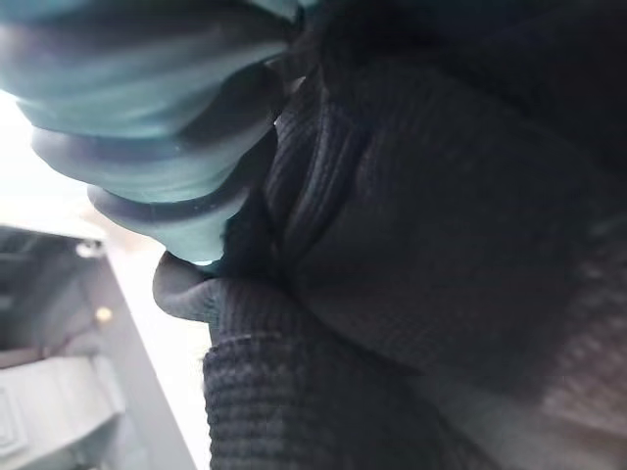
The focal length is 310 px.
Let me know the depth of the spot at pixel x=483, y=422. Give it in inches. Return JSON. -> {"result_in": 2.6}
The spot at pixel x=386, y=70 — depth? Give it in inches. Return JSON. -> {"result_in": 2.4}
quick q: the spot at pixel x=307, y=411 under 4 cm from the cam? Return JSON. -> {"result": false}
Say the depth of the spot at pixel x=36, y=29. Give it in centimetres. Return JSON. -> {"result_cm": 3.6}
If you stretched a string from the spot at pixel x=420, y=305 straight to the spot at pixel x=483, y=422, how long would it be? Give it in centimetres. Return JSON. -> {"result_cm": 2.7}
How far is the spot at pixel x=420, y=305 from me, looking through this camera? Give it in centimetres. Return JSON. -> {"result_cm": 6.7}
